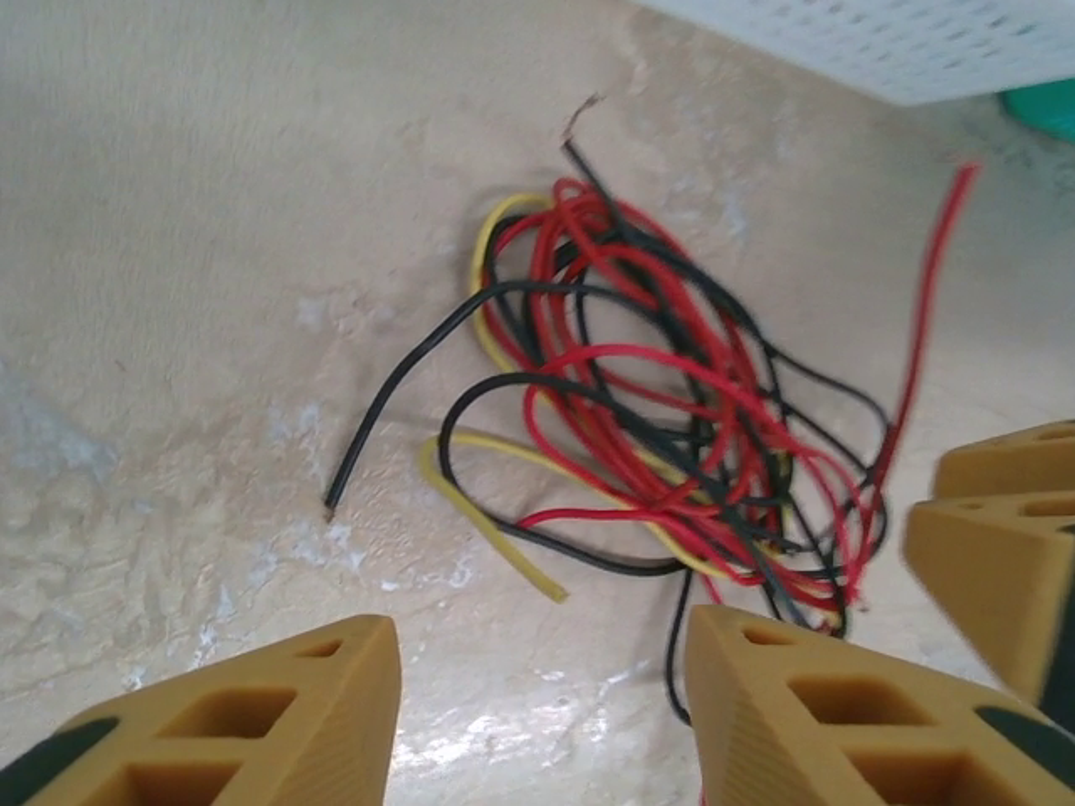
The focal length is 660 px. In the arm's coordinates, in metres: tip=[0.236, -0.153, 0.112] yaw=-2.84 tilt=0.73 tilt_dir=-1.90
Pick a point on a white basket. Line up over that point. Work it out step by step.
White basket: at (904, 51)
Where the gripper would land: (370, 558)
Gap right in the picture ~ 0.174 m
Gap up in the picture ~ 0.176 m
Picture right, in the arm's axes = (cos(yaw), sin(yaw)) = (cos(-2.84), sin(-2.84)) = (-0.955, -0.297)
Picture up, in the arm's axes = (-sin(yaw), cos(yaw)) = (0.297, -0.955)
Move = gap right * picture right + gap up * picture up = 0.174 * (-0.955, -0.297) + 0.176 * (0.297, -0.955) = (-0.114, -0.220) m
Target = tip + move = (0.236, -0.153) + (-0.114, -0.220) = (0.122, -0.373) m
Length of the move = sqrt((-0.114)**2 + (-0.220)**2) = 0.248 m
Lined up to begin with (within 0.02 m)? 0.248 >= 0.02, so no
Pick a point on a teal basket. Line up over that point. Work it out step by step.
Teal basket: at (1043, 108)
Where the gripper would land: (370, 558)
Gap right in the picture ~ 0.314 m
Gap up in the picture ~ 0.202 m
Picture right, in the arm's axes = (cos(yaw), sin(yaw)) = (cos(-2.84), sin(-2.84)) = (-0.955, -0.297)
Picture up, in the arm's axes = (-sin(yaw), cos(yaw)) = (0.297, -0.955)
Move = gap right * picture right + gap up * picture up = 0.314 * (-0.955, -0.297) + 0.202 * (0.297, -0.955) = (-0.240, -0.286) m
Target = tip + move = (0.236, -0.153) + (-0.240, -0.286) = (-0.004, -0.439) m
Length of the move = sqrt((-0.240)**2 + (-0.286)**2) = 0.373 m
Lined up to begin with (within 0.02 m)? 0.373 >= 0.02, so no
